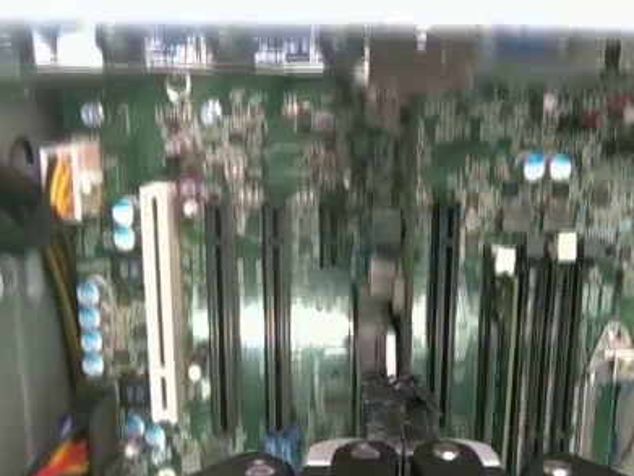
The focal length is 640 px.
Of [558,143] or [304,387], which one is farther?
[304,387]

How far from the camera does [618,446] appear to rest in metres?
0.248

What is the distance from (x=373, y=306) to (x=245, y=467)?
13.9 centimetres

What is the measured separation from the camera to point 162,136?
22.7cm

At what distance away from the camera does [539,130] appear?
22.2cm

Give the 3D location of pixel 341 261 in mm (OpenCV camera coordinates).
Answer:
(9, 8, 235)

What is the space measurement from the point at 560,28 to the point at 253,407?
0.669ft

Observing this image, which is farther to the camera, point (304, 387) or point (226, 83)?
point (304, 387)

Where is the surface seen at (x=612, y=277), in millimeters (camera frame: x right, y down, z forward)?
(111, 15, 233)

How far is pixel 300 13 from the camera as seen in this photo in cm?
7.4

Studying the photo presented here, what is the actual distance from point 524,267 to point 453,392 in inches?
2.20

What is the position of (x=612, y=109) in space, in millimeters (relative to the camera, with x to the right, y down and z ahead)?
(105, -46, 218)

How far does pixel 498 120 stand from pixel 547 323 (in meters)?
0.078

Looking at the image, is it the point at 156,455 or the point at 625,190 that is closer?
the point at 625,190

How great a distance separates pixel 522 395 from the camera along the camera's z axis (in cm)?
24.4

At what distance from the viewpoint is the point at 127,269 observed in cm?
23.6

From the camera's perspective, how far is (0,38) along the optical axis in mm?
115

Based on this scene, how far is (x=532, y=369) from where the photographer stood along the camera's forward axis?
9.49 inches

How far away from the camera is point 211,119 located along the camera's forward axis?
225 mm

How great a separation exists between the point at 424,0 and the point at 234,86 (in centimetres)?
15.7

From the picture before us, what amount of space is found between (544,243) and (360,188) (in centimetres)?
6.7
